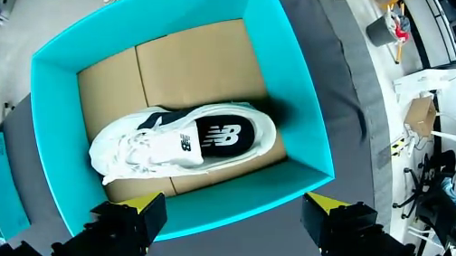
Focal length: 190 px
Input: Does the right half of the photo contain more or less of the shoe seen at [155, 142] than the left half?
Output: less
Input: If the robot was trying to centre the shoe, did its aim overshoot to the left?
Output: no
